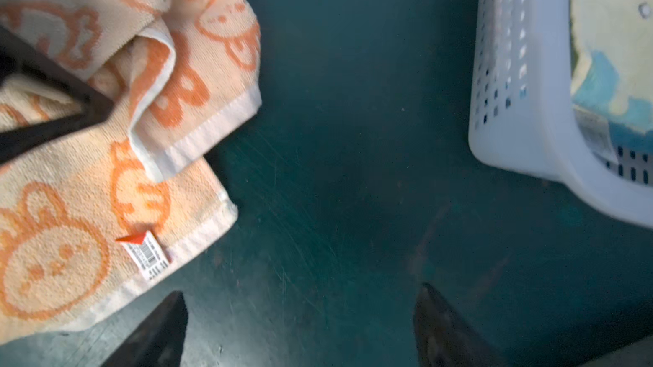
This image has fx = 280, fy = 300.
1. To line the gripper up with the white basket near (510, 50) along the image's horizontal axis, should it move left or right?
right
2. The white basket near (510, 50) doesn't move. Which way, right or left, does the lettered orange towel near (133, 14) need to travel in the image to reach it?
right
